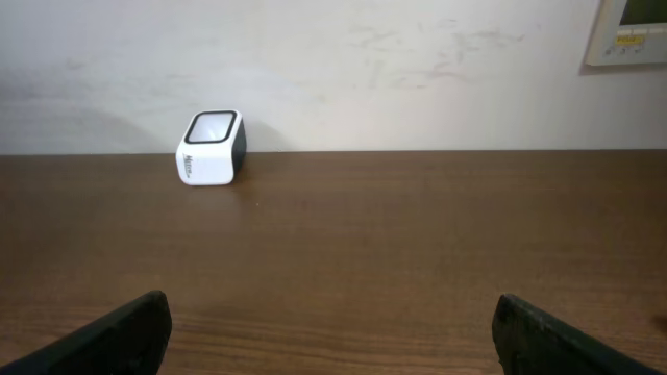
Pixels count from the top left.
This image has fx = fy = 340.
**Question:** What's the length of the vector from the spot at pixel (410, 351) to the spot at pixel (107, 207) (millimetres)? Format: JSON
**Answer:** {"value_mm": 462}

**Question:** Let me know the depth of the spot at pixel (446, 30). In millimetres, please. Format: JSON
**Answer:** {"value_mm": 521}

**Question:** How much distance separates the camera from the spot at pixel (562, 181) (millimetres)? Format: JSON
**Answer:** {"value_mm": 494}

